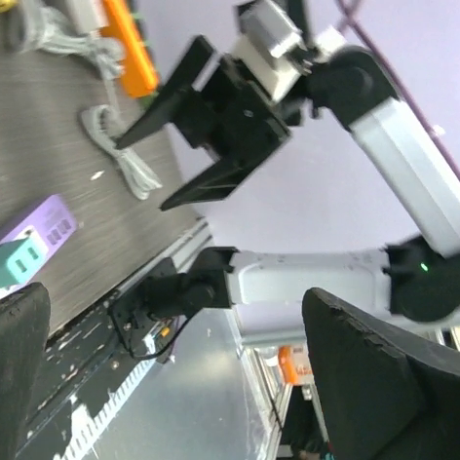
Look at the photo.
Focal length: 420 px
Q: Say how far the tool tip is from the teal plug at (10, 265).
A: I'd put it at 23.5 cm.
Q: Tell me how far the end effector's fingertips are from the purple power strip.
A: 33.0 cm away.
